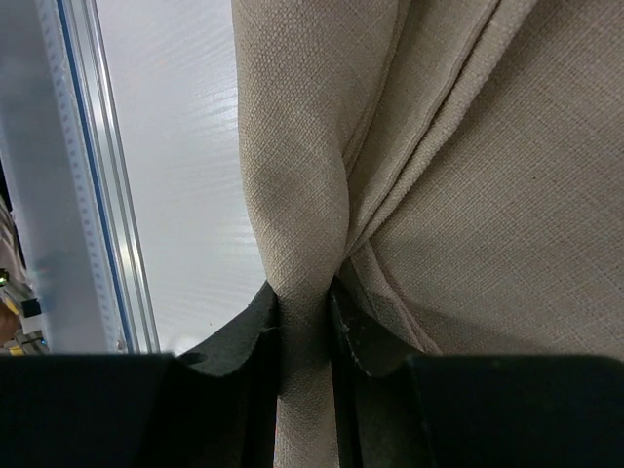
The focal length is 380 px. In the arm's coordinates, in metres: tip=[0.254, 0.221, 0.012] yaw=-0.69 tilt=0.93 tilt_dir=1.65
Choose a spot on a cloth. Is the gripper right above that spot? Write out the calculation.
Cloth: at (432, 143)
Going straight down, the gripper lands at: (322, 281)
Offset right in the picture ≈ 0.045 m
Offset up in the picture ≈ 0.055 m
Picture right, in the arm's axes = (cos(yaw), sin(yaw)) = (cos(-0.69), sin(-0.69)) = (0.771, -0.637)
Picture up, in the arm's axes = (-sin(yaw), cos(yaw)) = (0.637, 0.771)
Move = offset right × picture right + offset up × picture up = 0.045 × (0.771, -0.637) + 0.055 × (0.637, 0.771) = (0.070, 0.014) m
Target = tip + move = (0.254, 0.221) + (0.070, 0.014) = (0.324, 0.235) m
Distance to move = √(0.070² + 0.014²) = 0.071 m
Lined up (within 0.02 m)? 0.071 ≥ 0.02, so no
